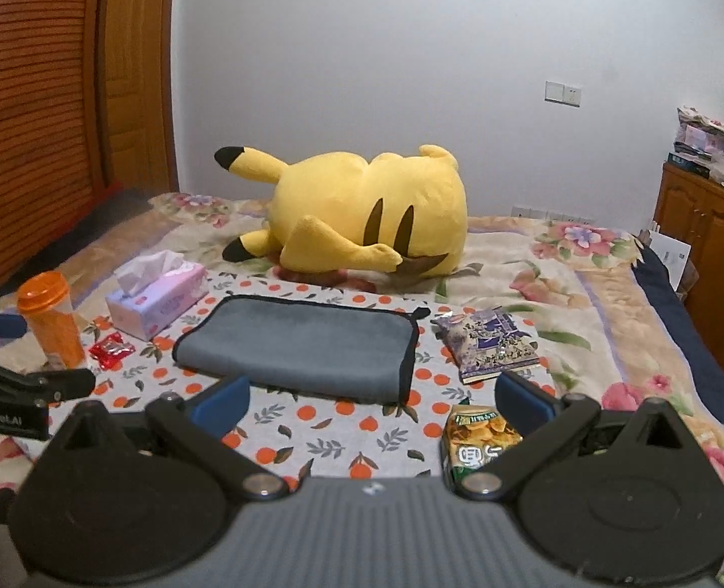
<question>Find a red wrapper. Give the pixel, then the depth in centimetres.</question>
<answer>111,353, 43.7 centimeters</answer>
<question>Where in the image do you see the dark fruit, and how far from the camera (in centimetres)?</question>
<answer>This image doesn't seem to have a dark fruit in it.</answer>
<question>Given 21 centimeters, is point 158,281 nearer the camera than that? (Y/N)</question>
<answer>N</answer>
